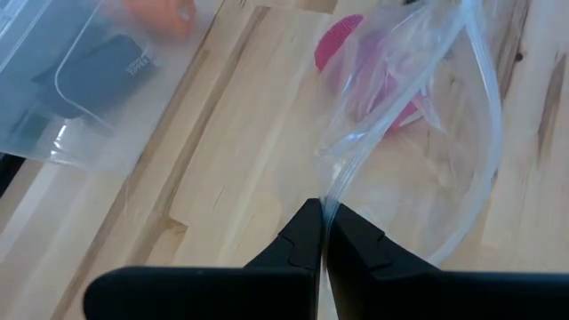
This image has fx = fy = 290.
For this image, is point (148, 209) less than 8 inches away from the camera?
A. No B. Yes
A.
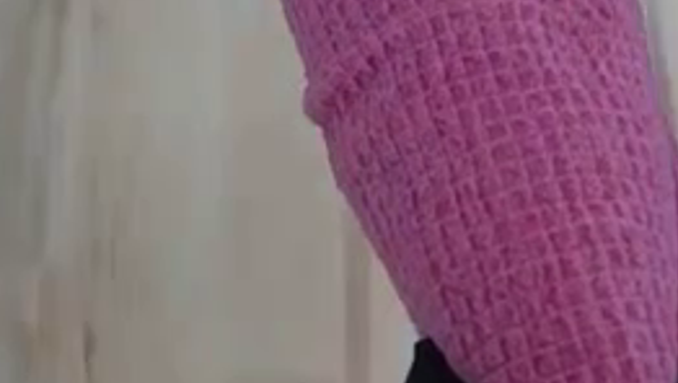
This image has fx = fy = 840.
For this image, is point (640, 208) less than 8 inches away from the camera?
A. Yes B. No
A.
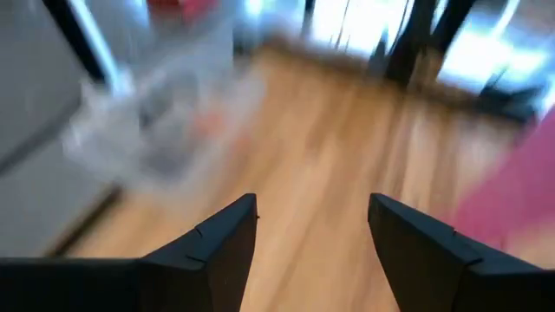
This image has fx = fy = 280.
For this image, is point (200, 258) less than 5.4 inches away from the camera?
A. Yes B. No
A.
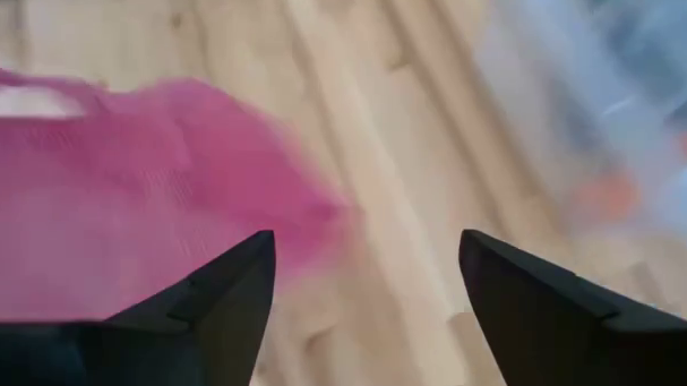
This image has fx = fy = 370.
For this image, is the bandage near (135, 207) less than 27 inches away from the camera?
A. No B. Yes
B.
